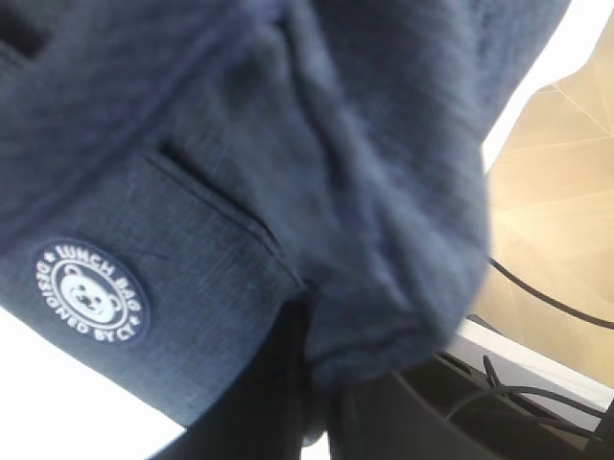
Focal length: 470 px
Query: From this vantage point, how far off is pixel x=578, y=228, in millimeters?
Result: ~1070 millimeters
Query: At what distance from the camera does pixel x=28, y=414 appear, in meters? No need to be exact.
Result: ~0.21 meters
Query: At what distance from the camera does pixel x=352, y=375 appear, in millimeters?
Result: ~84 millimeters
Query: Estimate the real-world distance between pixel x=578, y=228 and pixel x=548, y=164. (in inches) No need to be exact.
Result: ~6 inches
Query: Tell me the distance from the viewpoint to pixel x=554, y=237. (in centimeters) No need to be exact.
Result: ~105 centimeters
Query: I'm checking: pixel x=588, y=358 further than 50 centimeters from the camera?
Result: Yep
